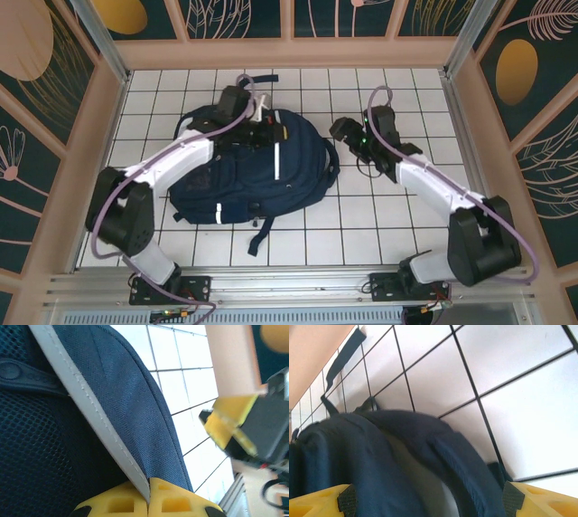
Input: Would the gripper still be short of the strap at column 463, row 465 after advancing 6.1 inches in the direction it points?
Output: nope
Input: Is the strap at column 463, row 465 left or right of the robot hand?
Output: right
